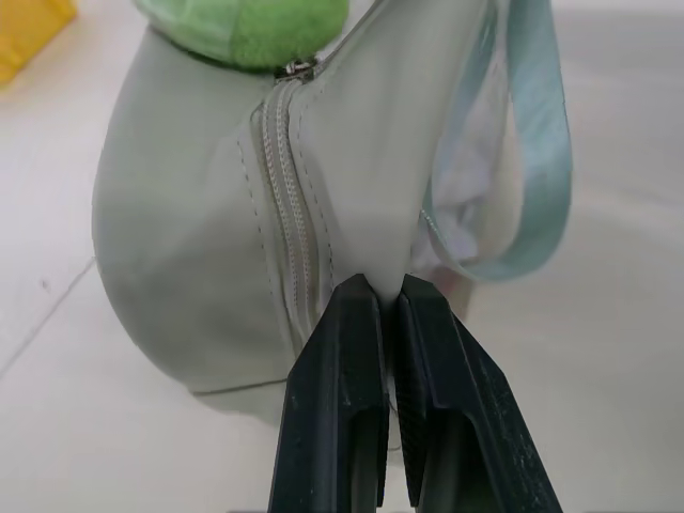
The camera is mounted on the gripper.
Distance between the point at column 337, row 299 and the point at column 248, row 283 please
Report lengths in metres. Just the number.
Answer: 0.037
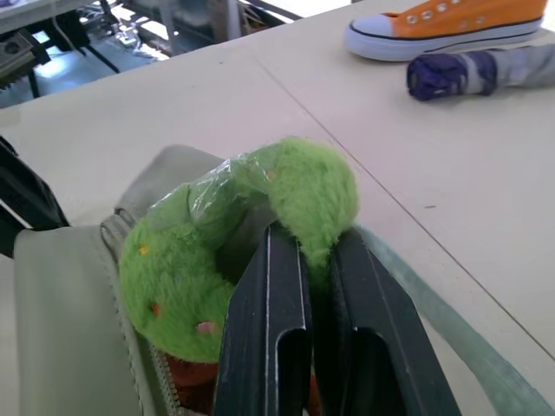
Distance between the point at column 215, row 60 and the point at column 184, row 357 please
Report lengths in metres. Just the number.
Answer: 0.518
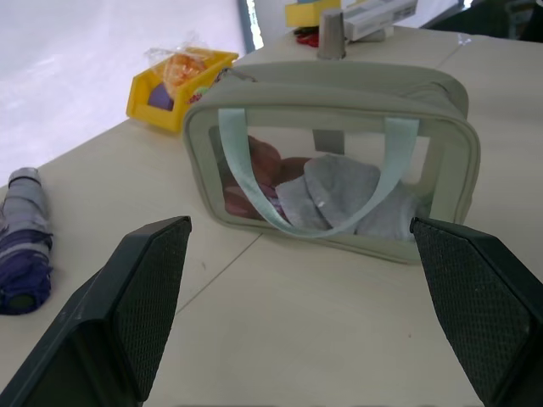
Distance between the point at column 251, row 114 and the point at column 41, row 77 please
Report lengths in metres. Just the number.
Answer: 0.615
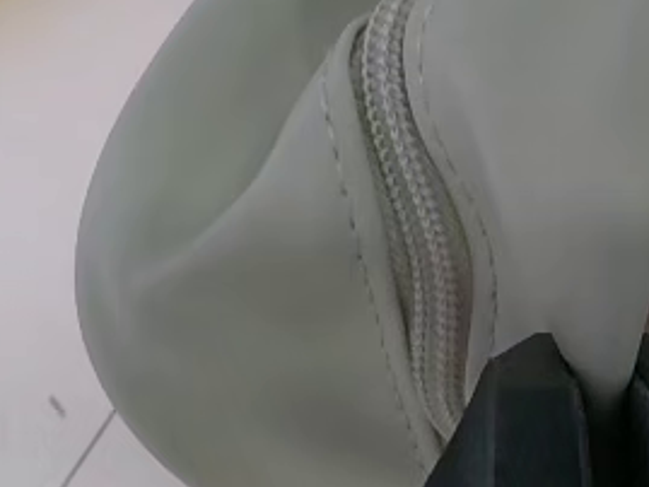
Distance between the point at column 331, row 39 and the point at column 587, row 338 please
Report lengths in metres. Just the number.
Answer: 0.059
